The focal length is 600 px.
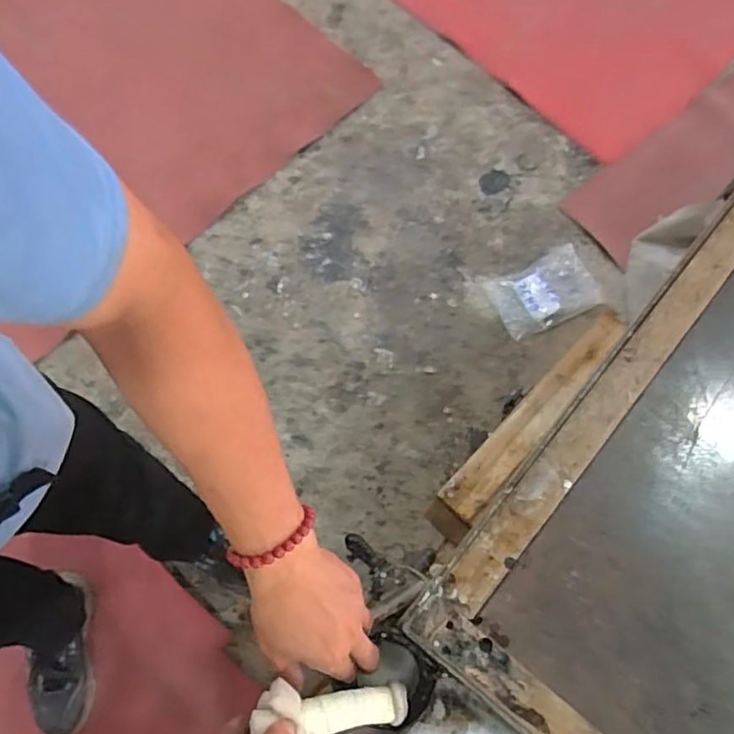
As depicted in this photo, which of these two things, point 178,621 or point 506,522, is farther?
point 178,621

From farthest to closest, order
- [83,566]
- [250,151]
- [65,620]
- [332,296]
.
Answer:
[250,151] → [332,296] → [83,566] → [65,620]

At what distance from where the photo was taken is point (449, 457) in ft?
3.986

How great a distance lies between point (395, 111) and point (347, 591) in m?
1.348

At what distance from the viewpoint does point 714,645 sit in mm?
448

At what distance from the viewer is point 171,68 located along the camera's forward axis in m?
1.510

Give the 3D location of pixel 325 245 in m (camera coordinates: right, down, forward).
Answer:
(-0.090, -0.267, 1.402)

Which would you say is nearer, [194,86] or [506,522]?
[506,522]

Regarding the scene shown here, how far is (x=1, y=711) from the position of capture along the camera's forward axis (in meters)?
1.007

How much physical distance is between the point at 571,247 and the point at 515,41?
837mm

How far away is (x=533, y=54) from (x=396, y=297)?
1020 mm

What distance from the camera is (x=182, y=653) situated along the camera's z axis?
107.3 cm

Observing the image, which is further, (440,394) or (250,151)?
(250,151)

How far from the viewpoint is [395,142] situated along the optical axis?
58.59 inches

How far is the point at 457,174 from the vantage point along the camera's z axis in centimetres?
144.6

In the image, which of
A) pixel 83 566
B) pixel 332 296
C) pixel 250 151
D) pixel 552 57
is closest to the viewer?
pixel 83 566

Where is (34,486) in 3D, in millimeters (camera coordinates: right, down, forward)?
(-261, 96, 485)

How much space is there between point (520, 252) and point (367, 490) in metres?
0.635

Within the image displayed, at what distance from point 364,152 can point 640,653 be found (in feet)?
4.235

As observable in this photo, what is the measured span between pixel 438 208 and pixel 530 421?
0.750m

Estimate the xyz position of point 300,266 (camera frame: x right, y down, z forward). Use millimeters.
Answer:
(-144, -217, 1382)

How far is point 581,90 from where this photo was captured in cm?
185.8

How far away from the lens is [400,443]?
1.226 meters
